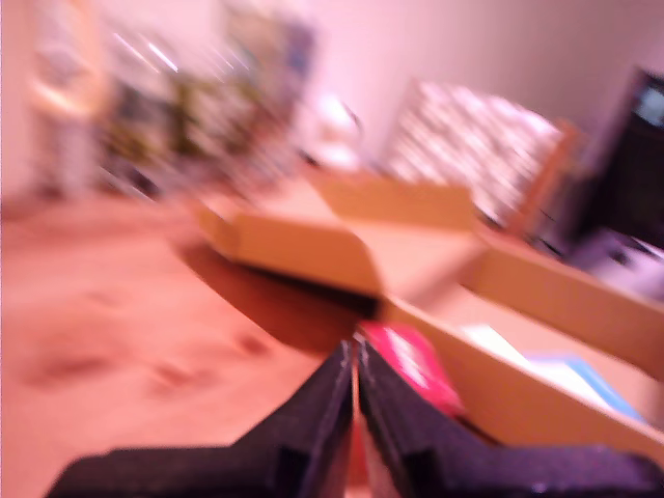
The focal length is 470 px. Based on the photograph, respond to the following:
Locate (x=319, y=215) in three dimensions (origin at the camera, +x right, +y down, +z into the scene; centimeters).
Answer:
(-2.1, -5.0, 61.3)

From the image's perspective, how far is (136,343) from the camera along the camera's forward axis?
0.365 m

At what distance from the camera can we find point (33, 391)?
30.5 cm

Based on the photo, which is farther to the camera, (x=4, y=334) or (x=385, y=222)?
(x=385, y=222)

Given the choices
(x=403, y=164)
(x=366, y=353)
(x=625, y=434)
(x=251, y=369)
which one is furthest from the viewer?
(x=403, y=164)

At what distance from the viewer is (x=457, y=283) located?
19.73 inches

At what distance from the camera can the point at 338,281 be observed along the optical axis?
402 mm

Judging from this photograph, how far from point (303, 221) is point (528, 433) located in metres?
0.233

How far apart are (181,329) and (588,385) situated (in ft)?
1.177

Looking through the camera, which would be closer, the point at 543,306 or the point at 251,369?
the point at 251,369

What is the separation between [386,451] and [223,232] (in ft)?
1.344

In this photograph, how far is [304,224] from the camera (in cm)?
39.7

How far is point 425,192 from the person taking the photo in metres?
0.546

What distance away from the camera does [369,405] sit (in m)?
0.096

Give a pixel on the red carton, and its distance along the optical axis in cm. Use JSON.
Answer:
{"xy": [420, 369], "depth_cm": 30.1}

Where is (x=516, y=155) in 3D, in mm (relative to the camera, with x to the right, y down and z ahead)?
(316, -171, 820)

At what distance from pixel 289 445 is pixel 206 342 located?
12.83 inches

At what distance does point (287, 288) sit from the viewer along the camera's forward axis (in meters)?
0.482

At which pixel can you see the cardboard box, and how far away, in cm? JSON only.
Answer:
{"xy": [301, 244], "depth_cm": 40.9}
